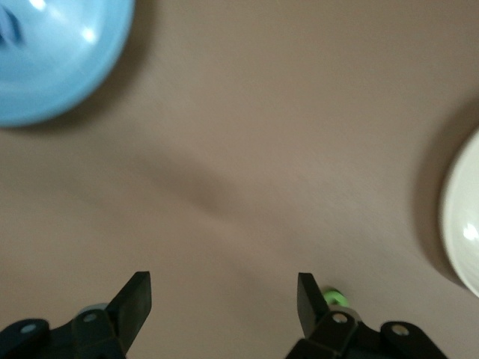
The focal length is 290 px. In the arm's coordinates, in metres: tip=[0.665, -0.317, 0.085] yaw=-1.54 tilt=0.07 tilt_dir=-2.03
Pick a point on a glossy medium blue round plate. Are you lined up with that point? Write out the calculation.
Glossy medium blue round plate: pixel (62, 45)
Spot straight below the gripper: (223, 241)
Gap right in the image ≈ -0.116 m
Gap up in the image ≈ 0.162 m
Image right, in the arm's axes = (cos(yaw), sin(yaw)) = (cos(-1.54), sin(-1.54)) = (0.031, -1.000)
Image up, in the arm's axes = (-sin(yaw), cos(yaw)) = (1.000, 0.031)
Move = gap right · image right + gap up · image up = -0.116 · (0.031, -1.000) + 0.162 · (1.000, 0.031) = (0.158, 0.121) m
Goal = tip + move = (0.665, -0.317) + (0.158, 0.121) = (0.823, -0.196) m
Length of the move = √(0.158² + 0.121²) = 0.199 m
Lined up (within 0.02 m)? 0.199 ≥ 0.02, so no
